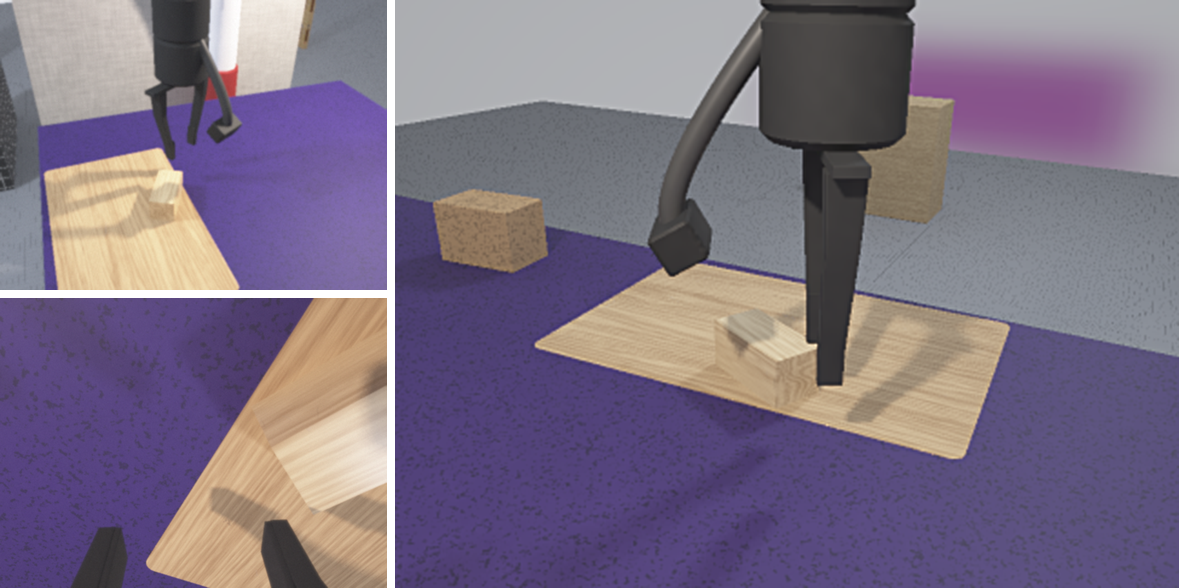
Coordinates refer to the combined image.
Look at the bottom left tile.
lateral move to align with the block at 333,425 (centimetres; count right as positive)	4
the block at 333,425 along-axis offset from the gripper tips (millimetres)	13
